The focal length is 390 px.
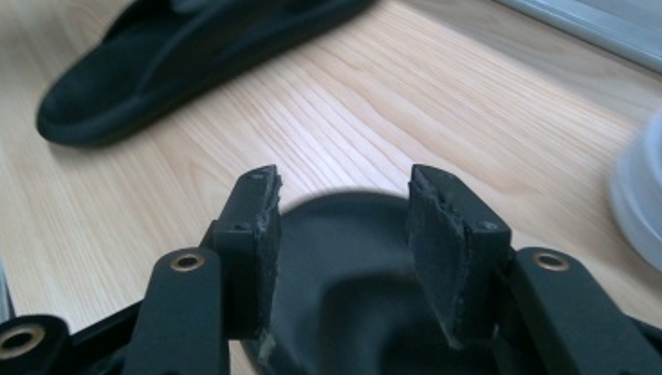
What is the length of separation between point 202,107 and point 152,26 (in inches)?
3.26

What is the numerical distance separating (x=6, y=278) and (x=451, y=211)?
0.886 ft

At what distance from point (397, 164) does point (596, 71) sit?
135 mm

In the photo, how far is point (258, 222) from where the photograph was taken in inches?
2.92

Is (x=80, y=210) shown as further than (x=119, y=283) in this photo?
Yes

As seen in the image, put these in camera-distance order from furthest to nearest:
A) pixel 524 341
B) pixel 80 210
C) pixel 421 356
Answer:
1. pixel 80 210
2. pixel 421 356
3. pixel 524 341

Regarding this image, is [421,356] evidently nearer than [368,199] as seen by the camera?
Yes

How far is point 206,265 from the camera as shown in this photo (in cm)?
6.7

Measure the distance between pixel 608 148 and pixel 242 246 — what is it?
0.717 feet

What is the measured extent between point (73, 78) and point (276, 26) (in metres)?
0.152

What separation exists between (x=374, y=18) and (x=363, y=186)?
147 millimetres

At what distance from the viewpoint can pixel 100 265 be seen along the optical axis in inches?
8.73

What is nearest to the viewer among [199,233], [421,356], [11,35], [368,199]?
[421,356]

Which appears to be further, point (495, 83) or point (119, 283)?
point (495, 83)

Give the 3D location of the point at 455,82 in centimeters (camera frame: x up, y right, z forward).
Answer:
(6.7, 7.9, 25.1)

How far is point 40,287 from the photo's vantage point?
0.221 meters

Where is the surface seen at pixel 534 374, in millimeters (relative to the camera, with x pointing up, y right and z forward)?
(-29, 32, 63)

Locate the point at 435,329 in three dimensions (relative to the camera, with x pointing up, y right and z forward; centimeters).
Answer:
(-6.0, 4.4, 16.9)

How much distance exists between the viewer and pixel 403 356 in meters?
0.166

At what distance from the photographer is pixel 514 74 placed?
248 mm

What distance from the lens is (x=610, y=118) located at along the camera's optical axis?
0.222m

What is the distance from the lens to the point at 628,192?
179 mm

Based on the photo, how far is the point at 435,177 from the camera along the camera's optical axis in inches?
3.71
